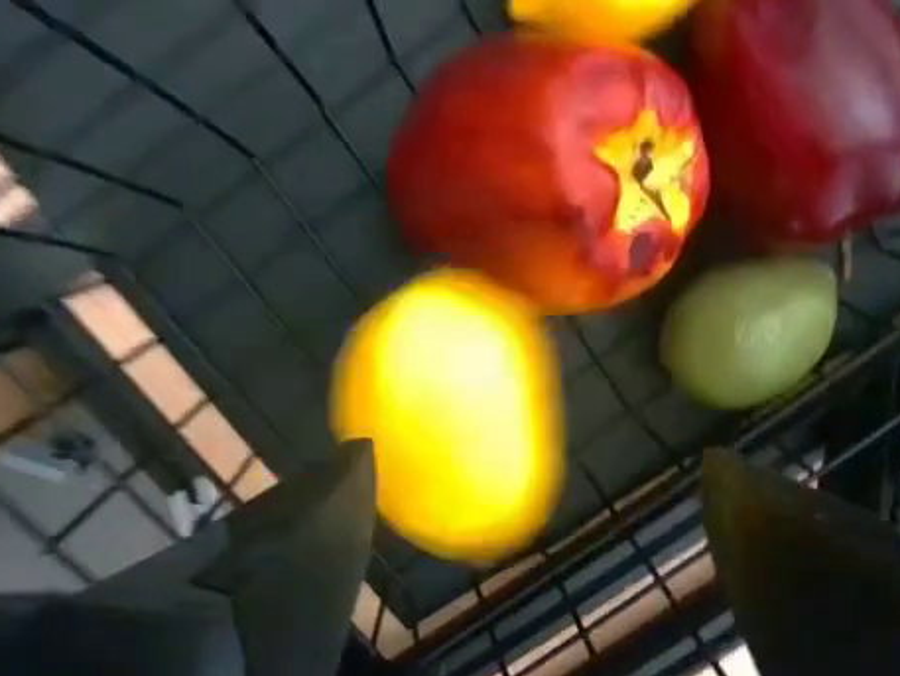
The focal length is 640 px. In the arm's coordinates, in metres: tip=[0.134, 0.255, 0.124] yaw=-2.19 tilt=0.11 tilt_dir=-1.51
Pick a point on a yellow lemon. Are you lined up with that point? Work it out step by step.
Yellow lemon: pixel (450, 412)
Where the gripper would land: (516, 389)
Error right in the image ≈ -0.015 m
Error up in the image ≈ -0.003 m
Image right, in the arm's axes = (cos(yaw), sin(yaw)) = (cos(-2.19), sin(-2.19)) = (-0.580, -0.814)
Image up, in the arm's axes = (-sin(yaw), cos(yaw)) = (0.814, -0.580)
Move = error right × image right + error up × image up = -0.015 × (-0.580, -0.814) + (-0.003) × (0.814, -0.580) = (0.006, 0.014) m
Target = tip + move = (0.134, 0.255) + (0.006, 0.014) = (0.140, 0.269) m
Distance to move = √(0.006² + 0.014²) = 0.015 m
Lined up (within 0.02 m)? 0.015 < 0.02, so yes
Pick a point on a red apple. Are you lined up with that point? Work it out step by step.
Red apple: pixel (546, 168)
Where the gripper would land: (516, 389)
Error right in the image ≈ 0.006 m
Error up in the image ≈ 0.050 m
Image right, in the arm's axes = (cos(yaw), sin(yaw)) = (cos(-2.19), sin(-2.19)) = (-0.580, -0.814)
Image up, in the arm's axes = (-sin(yaw), cos(yaw)) = (0.814, -0.580)
Move = error right × image right + error up × image up = 0.006 × (-0.580, -0.814) + 0.050 × (0.814, -0.580) = (0.037, -0.034) m
Target = tip + move = (0.134, 0.255) + (0.037, -0.034) = (0.171, 0.221) m
Distance to move = √(0.037² + (-0.034)²) = 0.050 m
Lined up (within 0.02 m)? 0.050 ≥ 0.02, so no
